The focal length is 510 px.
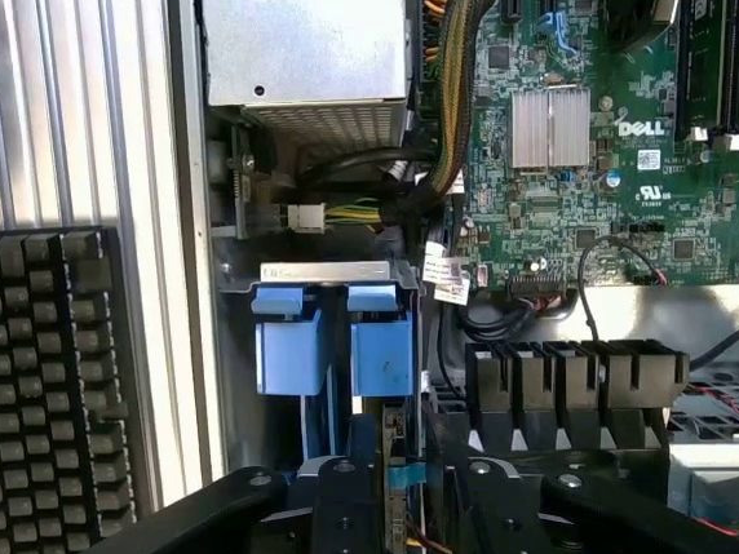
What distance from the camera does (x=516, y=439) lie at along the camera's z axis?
0.792 ft

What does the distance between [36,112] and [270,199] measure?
0.228 m

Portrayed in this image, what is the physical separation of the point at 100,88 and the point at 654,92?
0.344m

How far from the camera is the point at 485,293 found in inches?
12.45

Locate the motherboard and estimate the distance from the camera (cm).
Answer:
[596,153], 29.9 cm

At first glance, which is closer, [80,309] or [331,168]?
[331,168]

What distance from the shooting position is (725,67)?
0.273 meters

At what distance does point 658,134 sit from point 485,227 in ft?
0.372

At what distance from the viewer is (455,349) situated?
322 mm

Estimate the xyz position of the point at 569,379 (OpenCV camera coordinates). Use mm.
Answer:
(94, 48, 240)

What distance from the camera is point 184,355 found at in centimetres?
34.9

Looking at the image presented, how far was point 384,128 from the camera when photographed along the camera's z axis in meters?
0.208

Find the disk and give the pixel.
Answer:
(393, 457)

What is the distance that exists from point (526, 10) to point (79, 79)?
0.931 feet

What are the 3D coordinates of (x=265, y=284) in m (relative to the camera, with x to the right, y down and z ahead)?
(-0.036, 0.003, 0.177)

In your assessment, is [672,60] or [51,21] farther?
[51,21]

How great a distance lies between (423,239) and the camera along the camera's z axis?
274mm

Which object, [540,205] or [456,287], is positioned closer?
[456,287]

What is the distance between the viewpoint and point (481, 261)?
0.311 metres
